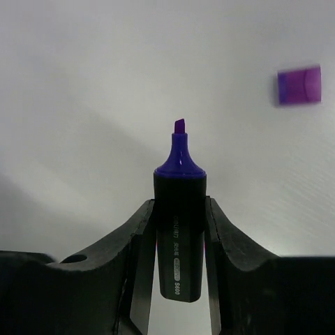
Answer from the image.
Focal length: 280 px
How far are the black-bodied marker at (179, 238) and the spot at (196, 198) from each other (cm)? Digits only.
2.2
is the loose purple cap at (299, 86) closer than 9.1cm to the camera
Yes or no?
No
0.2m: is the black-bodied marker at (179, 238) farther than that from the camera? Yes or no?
No
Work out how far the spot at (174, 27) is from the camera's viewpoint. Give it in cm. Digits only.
24.0
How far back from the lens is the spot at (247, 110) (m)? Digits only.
0.221
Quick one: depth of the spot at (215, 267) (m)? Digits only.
0.067
